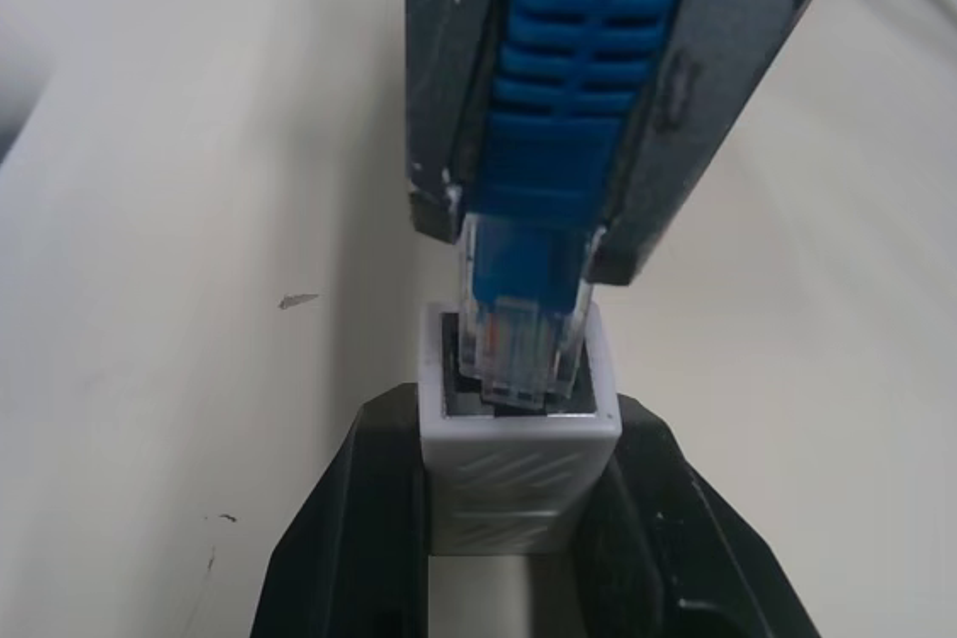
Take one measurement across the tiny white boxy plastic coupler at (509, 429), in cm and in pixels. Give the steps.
Real size ≈ 2.0 cm
Opposite edges: (420, 429), (621, 429)
Size in pixels = 621 - 420 = 201 px
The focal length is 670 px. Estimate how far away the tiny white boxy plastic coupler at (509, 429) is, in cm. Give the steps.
Distance = focal length * real size / size in pixels = 670 * 2.0 / 201 = 6.7 cm
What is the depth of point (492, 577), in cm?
8.8
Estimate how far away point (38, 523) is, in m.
0.094
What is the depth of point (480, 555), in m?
0.090
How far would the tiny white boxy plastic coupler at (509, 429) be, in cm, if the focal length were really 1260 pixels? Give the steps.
Distance = focal length * real size / size in pixels = 1260 * 2.0 / 201 = 12.5 cm
